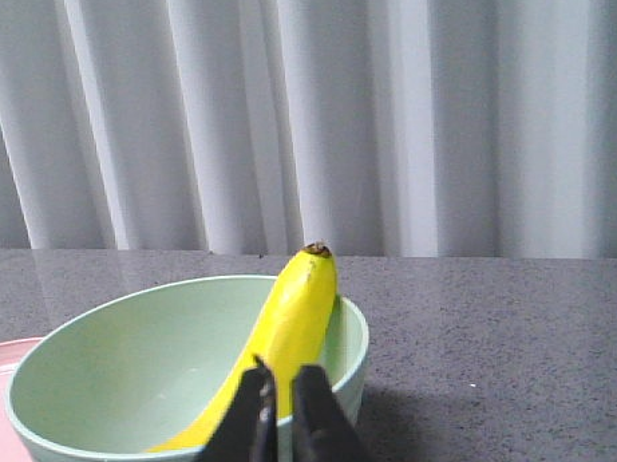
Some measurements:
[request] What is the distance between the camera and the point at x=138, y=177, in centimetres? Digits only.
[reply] 81.8
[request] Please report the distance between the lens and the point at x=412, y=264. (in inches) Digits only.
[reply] 27.5
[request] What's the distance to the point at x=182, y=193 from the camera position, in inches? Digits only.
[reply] 32.0
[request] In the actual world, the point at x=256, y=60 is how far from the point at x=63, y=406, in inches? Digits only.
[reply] 18.1
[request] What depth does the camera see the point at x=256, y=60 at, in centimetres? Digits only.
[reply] 72.7
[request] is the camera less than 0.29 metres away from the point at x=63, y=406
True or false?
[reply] false
